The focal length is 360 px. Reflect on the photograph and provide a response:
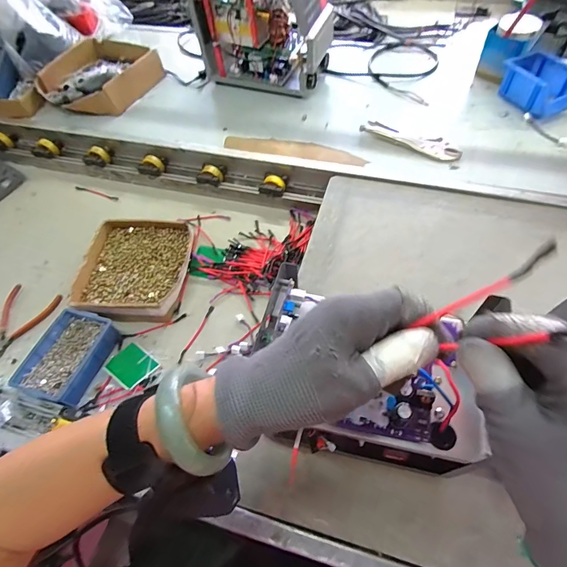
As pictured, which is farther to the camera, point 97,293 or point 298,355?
point 97,293

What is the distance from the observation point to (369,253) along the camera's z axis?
0.627m

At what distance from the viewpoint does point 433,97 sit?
2.762 ft

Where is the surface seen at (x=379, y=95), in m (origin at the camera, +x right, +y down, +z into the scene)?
(0.235, -0.457, 0.864)

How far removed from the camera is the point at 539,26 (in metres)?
0.759

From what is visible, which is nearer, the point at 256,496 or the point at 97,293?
the point at 256,496

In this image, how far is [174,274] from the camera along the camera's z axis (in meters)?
0.701

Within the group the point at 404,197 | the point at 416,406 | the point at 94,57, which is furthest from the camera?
the point at 94,57

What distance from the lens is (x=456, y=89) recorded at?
2.807 feet

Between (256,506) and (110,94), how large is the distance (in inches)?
36.82

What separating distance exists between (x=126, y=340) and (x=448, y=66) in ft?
3.339

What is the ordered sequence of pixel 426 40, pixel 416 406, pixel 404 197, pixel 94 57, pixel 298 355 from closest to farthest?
pixel 298 355 → pixel 416 406 → pixel 404 197 → pixel 94 57 → pixel 426 40

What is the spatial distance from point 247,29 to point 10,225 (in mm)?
706

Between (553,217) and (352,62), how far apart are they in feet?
2.153

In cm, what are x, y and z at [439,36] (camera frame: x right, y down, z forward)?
(50.7, -80.1, 114.4)

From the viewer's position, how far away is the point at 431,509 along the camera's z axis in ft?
1.324

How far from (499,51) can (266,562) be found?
1114mm

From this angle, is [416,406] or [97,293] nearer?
[416,406]

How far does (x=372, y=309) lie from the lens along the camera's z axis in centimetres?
20.7

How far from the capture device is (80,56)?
99.2 centimetres

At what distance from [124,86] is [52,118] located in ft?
0.657

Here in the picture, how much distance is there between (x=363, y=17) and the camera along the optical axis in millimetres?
1229

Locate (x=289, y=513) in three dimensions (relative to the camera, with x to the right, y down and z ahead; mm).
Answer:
(8, 278, 424)
